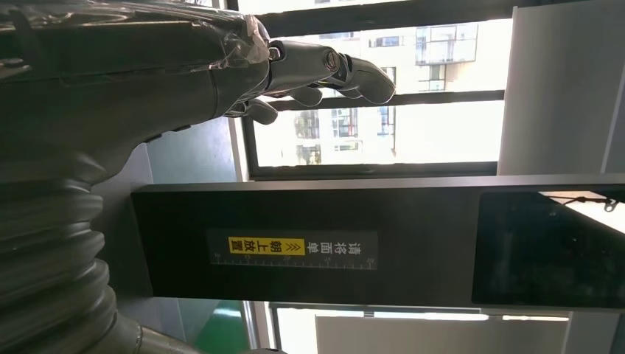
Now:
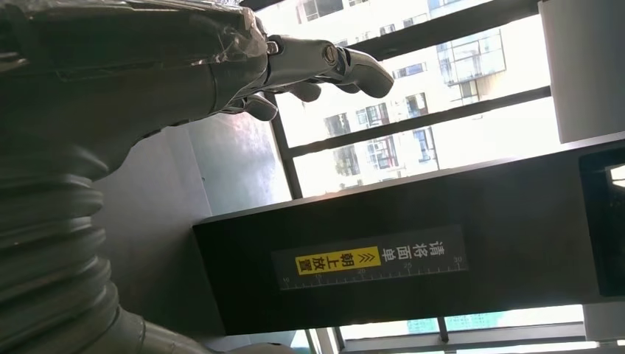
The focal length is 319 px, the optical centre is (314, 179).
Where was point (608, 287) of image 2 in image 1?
[479, 297]
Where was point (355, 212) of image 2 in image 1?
[289, 205]
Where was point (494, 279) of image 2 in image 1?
[396, 280]
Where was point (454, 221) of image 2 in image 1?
[373, 228]
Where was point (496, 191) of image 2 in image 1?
[412, 209]
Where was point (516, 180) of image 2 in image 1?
[430, 203]
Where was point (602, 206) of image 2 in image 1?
[490, 235]
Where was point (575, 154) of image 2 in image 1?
[479, 190]
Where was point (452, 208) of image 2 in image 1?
[374, 217]
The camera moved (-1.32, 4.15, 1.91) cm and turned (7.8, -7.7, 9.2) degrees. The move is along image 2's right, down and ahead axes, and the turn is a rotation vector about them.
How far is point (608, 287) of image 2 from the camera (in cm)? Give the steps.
Same point in image 1: (479, 297)
Lens distortion: small
With the camera's turn undone = (479, 297) rotated by (-7.8, 7.7, -9.2) degrees = (574, 326)
Parallax in y = 326 - 287 = 39 px
Pixels from centre = 326 - 179 = 147 px
Depth = (focal length * move down - pixels from centre * move ahead) / parallax = (319 * 4.15 - 147 * 1.91) / 39 = (1323.85 - 280.77) / 39 = 1043.08 / 39 = 26.7 cm
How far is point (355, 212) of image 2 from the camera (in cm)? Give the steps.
Same point in image 1: (289, 205)
Lens distortion: small
With the camera's turn undone = (289, 205) rotated by (-7.8, 7.7, -9.2) degrees = (340, 250)
Parallax in y = 250 - 212 = 38 px
Pixels from centre = 250 - 179 = 71 px
Depth = (focal length * move down - pixels from centre * move ahead) / parallax = (319 * 4.15 - 71 * 1.91) / 38 = (1323.85 - 135.61) / 38 = 1188.24 / 38 = 31.3 cm
